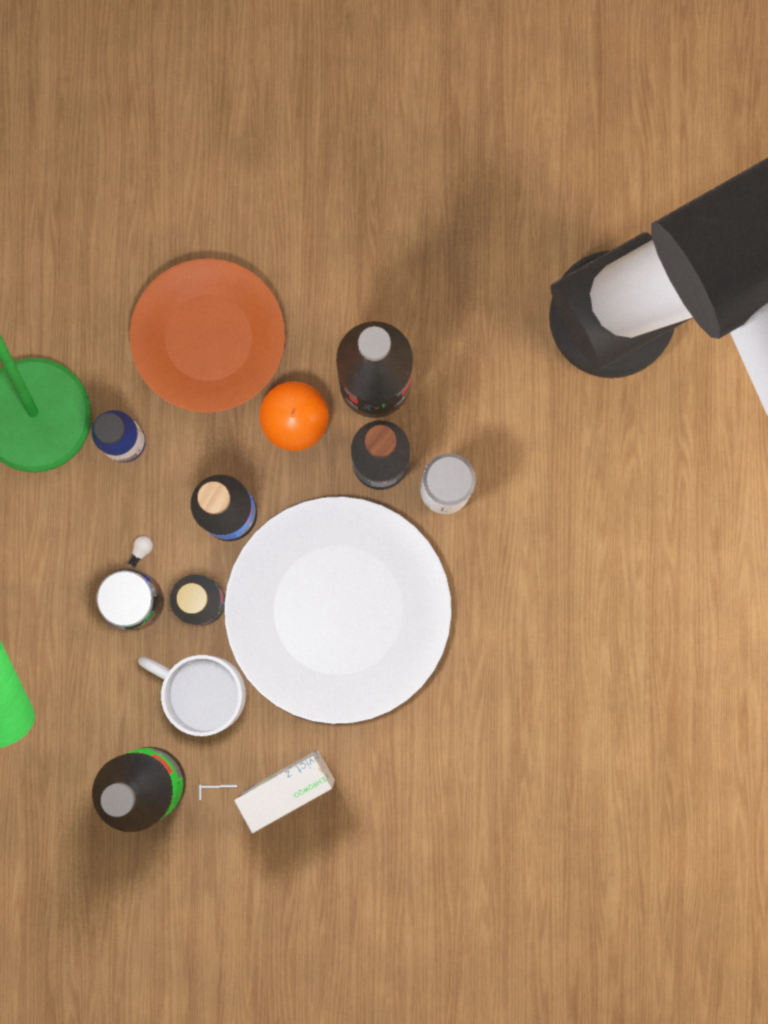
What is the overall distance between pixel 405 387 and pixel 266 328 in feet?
0.68

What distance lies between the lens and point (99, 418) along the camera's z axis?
7.363ft

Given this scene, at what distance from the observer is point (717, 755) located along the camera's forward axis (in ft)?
7.73

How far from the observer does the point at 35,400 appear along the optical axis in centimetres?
236.2

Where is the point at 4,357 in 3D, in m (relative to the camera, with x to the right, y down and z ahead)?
(-0.372, -0.151, 2.178)

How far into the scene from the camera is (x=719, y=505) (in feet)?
7.79

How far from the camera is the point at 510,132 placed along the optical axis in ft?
7.88

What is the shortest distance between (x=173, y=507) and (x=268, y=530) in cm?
10.8

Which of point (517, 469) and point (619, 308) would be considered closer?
point (619, 308)

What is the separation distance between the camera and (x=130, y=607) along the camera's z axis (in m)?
2.26

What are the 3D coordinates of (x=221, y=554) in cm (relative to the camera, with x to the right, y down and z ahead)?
(-17.3, 4.5, 237.0)

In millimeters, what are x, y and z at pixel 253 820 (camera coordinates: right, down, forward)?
(-128, 303, 2186)

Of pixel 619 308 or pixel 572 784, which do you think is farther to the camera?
pixel 572 784

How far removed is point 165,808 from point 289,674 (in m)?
0.25

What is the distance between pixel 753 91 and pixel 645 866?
0.84m

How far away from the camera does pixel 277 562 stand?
236.1 cm

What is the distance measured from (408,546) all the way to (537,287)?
31.3cm

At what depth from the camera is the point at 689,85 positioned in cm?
240.6

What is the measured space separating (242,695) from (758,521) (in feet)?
1.90

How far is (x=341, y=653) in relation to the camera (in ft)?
7.74
